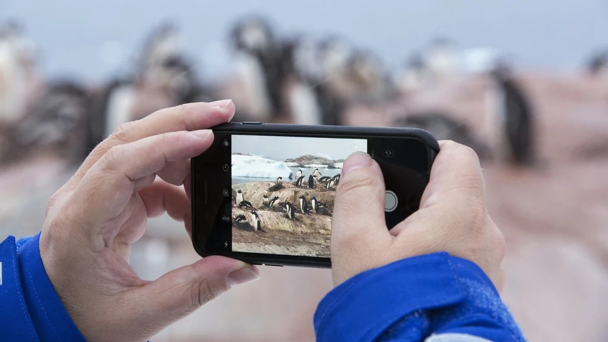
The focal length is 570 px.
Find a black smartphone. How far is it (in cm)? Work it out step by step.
Location: (295, 186)
Edge pixels: (193, 212), (437, 151)
Span in the image = sqrt((437 - 193)**2 + (212 - 151)**2) = 252 px
Physical span ~ 14.3 cm
Depth = focal length * physical span / span in the image = 570 * 14.3 / 252 = 32.3 cm
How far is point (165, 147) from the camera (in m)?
0.284
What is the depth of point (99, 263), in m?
0.299
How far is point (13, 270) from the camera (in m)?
0.299
